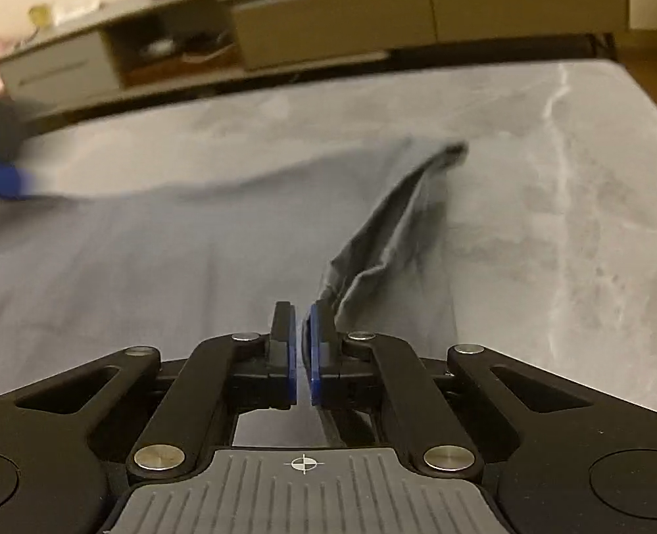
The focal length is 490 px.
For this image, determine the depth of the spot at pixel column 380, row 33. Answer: That's 122.0 centimeters.
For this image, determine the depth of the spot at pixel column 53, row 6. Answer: That's 153.6 centimeters.
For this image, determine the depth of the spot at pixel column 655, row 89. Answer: That's 118.6 centimeters.
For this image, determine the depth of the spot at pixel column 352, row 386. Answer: That's 9.3 centimeters.
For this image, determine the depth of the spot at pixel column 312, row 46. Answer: That's 126.6 centimeters.
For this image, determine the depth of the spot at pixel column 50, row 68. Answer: That's 141.7 centimeters.
